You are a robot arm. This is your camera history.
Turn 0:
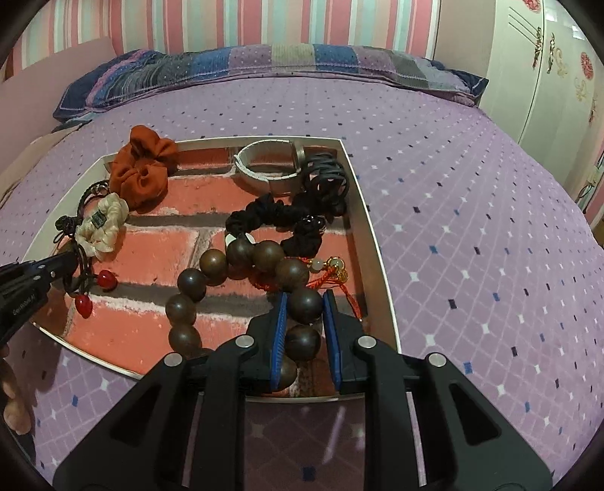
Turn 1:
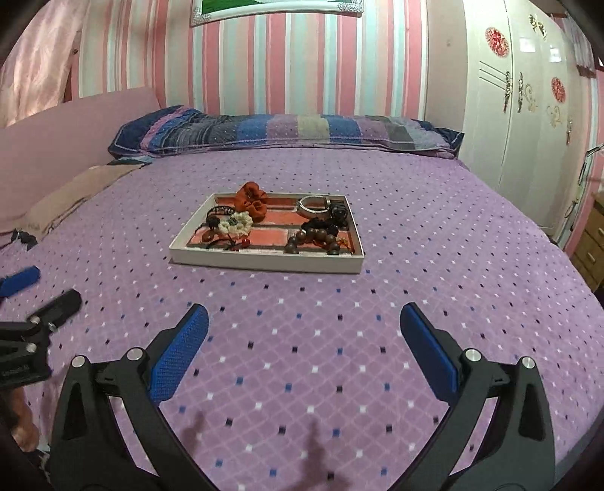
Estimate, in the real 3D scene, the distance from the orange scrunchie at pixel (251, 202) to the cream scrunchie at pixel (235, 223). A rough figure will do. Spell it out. Seven centimetres
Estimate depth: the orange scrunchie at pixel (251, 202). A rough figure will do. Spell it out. Fifty-one centimetres
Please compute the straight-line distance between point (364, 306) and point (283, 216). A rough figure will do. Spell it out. Twenty-nine centimetres
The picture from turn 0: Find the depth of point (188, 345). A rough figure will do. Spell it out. Ten centimetres
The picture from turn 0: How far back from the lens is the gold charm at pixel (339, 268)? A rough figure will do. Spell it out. Sixteen centimetres
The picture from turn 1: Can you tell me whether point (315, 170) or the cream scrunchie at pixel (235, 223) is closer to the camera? The cream scrunchie at pixel (235, 223)
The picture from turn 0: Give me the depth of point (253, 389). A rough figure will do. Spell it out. Six centimetres
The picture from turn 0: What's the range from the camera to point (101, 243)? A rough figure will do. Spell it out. Fourteen centimetres
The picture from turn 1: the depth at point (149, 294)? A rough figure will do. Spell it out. Thirty-one centimetres
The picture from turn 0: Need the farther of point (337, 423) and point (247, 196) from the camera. Point (247, 196)
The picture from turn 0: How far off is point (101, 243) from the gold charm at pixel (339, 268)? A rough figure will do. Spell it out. Twenty centimetres
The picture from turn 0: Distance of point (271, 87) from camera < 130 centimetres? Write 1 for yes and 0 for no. 1
